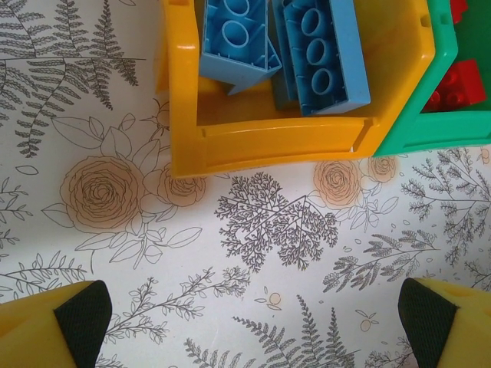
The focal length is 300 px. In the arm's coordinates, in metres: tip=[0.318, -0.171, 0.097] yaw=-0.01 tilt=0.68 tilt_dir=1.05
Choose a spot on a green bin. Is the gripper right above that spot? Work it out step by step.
Green bin: pixel (430, 130)
Spot straight below the gripper: (200, 262)
Offset right in the picture ≈ 0.133 m
Offset up in the picture ≈ 0.077 m
Picture right, in the arm's axes = (cos(yaw), sin(yaw)) = (cos(-0.01), sin(-0.01)) = (1.000, -0.010)
Picture up, in the arm's axes = (-sin(yaw), cos(yaw)) = (0.010, 1.000)
Move = offset right · picture right + offset up · picture up = 0.133 · (1.000, -0.010) + 0.077 · (0.010, 1.000) = (0.134, 0.076) m
New position = tip + move = (0.318, -0.171) + (0.134, 0.076) = (0.452, -0.095) m
Distance to move = √(0.134² + 0.076²) = 0.154 m
Lined up (within 0.02 m)? 0.154 ≥ 0.02, so no
